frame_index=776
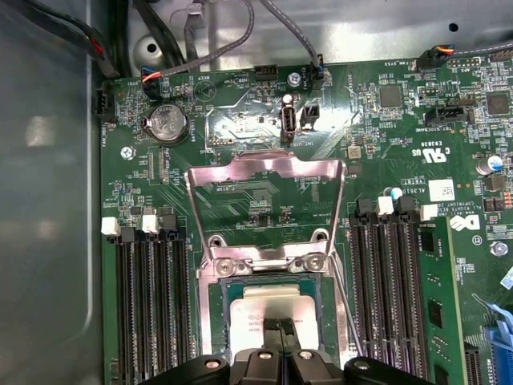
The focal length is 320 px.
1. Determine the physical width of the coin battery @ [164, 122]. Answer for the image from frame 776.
22 mm
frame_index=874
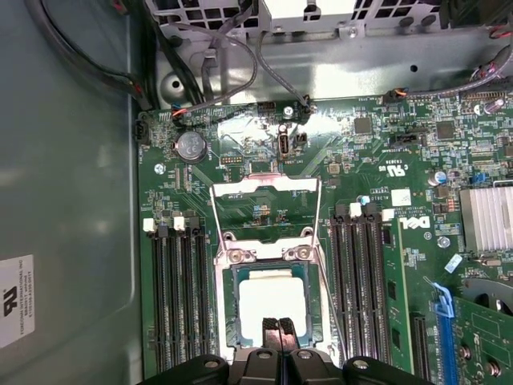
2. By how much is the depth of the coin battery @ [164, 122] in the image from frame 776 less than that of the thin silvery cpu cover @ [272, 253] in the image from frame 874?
44 mm
